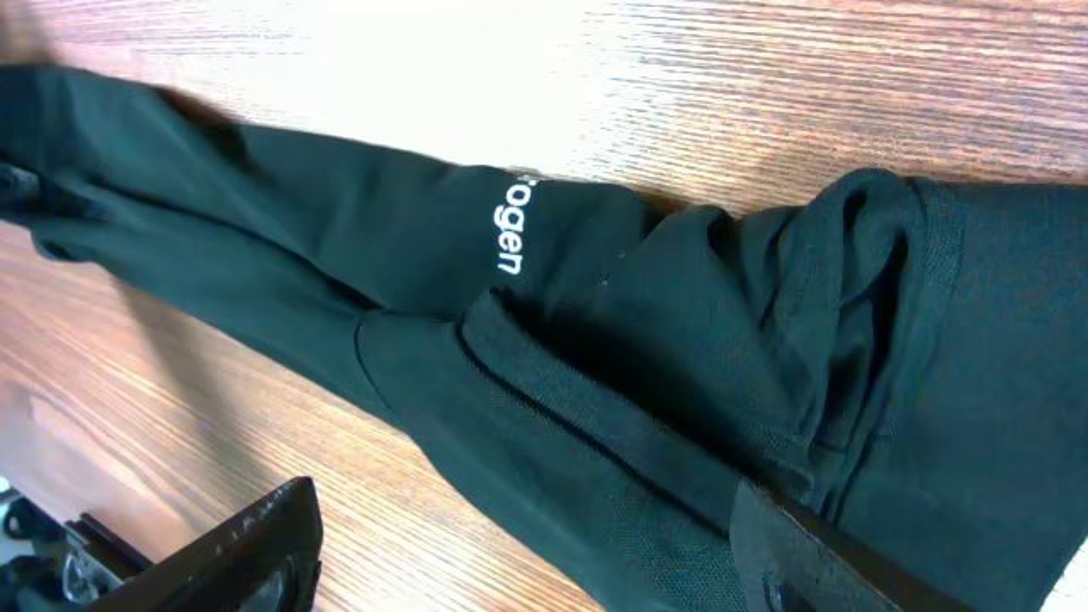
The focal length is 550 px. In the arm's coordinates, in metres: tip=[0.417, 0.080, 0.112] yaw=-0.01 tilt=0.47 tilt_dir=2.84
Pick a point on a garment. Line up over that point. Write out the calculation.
Garment: pixel (621, 357)
Spot straight below the gripper: (654, 356)
Offset right in the image ≈ -0.011 m
Offset up in the image ≈ -0.003 m
Image right, in the arm's axes = (cos(yaw), sin(yaw)) = (cos(-0.01), sin(-0.01)) = (1.000, -0.010)
Image up, in the arm's axes = (-sin(yaw), cos(yaw)) = (0.010, 1.000)
Move = offset right × image right + offset up × image up = -0.011 × (1.000, -0.010) + (-0.003) × (0.010, 1.000) = (-0.011, -0.003) m
Target = tip + move = (0.417, 0.080) + (-0.011, -0.003) = (0.406, 0.077) m
Distance to move = √((-0.011)² + (-0.003)²) = 0.011 m
Lined up before moving (within 0.02 m)? 0.011 < 0.02, so yes
